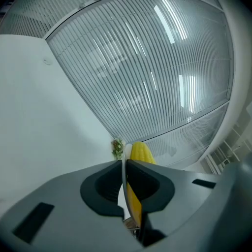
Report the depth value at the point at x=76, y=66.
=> In camera coordinates, the point at x=76, y=66 has a depth of 30.1 centimetres.
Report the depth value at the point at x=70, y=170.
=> In camera coordinates, the point at x=70, y=170 has a depth of 20.1 centimetres.
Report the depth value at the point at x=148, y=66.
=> In camera coordinates, the point at x=148, y=66 has a depth of 34.9 centimetres.
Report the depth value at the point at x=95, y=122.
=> In camera coordinates, the point at x=95, y=122 has a depth of 46.7 centimetres.
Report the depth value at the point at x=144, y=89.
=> In camera coordinates, the point at x=144, y=89 has a depth of 43.2 centimetres.
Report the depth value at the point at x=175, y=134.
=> In camera coordinates, the point at x=175, y=134 has a depth of 72.1 centimetres.
